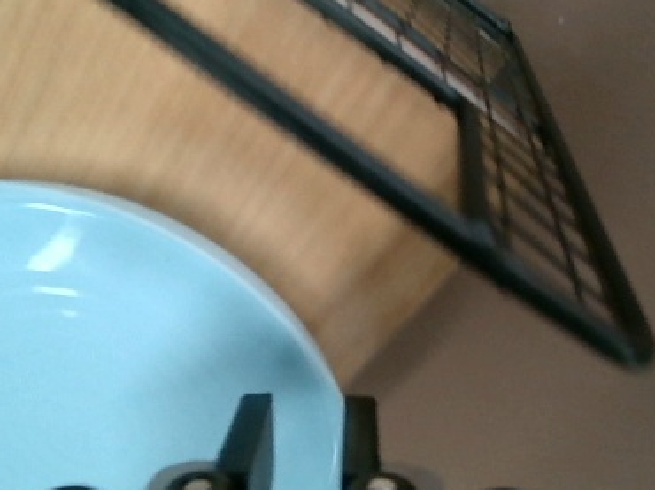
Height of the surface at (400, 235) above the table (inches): 6.4
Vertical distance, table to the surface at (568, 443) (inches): 0.0
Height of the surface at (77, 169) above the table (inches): 6.4
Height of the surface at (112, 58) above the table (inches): 6.3
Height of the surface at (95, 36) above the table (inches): 6.3
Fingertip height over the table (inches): 7.9
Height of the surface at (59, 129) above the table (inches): 6.3
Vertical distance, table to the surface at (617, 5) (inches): 0.0
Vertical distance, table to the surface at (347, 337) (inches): 6.4
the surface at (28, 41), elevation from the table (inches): 6.3
